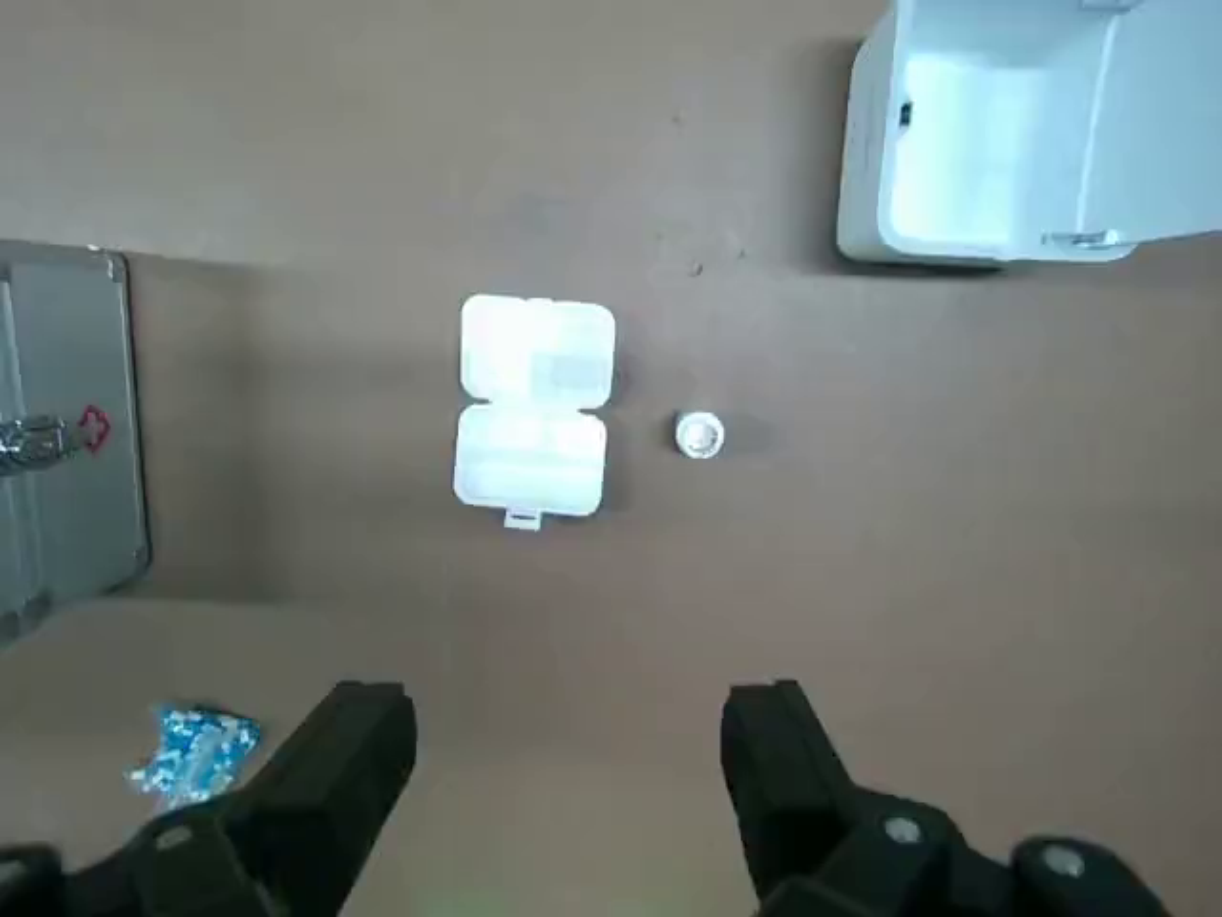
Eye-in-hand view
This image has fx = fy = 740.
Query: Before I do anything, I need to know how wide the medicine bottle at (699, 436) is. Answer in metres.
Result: 0.035 metres
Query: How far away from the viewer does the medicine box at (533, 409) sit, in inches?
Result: 21.4 inches
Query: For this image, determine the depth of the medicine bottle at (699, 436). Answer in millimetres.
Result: 521 millimetres
